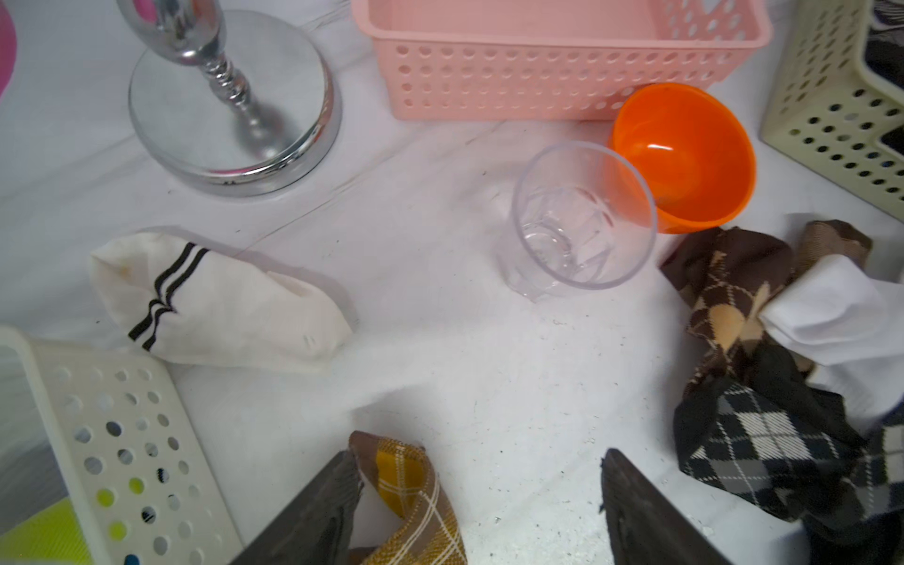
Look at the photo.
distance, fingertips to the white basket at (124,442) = 189 mm
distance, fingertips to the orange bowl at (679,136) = 291 mm
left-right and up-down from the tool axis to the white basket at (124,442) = 175 mm left / 52 mm down
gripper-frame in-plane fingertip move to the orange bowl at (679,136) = 175 mm right / 71 mm up
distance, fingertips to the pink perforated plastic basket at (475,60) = 230 mm
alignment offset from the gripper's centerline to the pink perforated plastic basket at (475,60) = 6 mm right / 118 mm up
